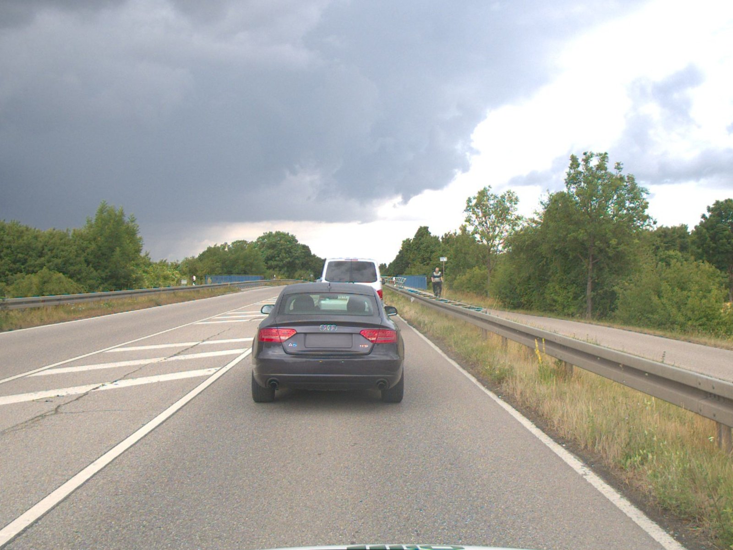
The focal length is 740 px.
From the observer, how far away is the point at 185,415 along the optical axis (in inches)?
317

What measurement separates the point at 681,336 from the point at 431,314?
823cm

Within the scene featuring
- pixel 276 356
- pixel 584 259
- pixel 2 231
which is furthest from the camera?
pixel 2 231

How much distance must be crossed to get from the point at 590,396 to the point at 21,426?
19.5 ft

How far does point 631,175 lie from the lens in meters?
26.8

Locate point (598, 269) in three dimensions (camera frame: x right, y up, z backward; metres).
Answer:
(8.99, 0.21, -28.65)

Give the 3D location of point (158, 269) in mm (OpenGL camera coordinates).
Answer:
(-14117, 344, -50302)

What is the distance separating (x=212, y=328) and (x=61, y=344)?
5.35 metres

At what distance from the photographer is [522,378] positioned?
10037 millimetres

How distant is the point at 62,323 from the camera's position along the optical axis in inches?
890

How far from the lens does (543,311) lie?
96.8 ft

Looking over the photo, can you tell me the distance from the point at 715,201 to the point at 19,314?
62726 millimetres

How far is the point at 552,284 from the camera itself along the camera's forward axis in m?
30.7

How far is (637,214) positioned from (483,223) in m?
16.9

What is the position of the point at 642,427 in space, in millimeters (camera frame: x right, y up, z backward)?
(2323, -1227, -6247)

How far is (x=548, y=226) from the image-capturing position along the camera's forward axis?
28664 millimetres

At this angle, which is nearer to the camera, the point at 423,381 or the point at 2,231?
the point at 423,381

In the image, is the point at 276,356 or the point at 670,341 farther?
the point at 670,341

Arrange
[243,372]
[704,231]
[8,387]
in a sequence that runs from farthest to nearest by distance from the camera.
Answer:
1. [704,231]
2. [243,372]
3. [8,387]

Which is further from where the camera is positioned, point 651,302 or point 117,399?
point 651,302

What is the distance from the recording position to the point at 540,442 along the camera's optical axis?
686 cm

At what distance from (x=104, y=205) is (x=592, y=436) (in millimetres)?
38754

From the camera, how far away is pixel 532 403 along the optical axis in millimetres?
8593
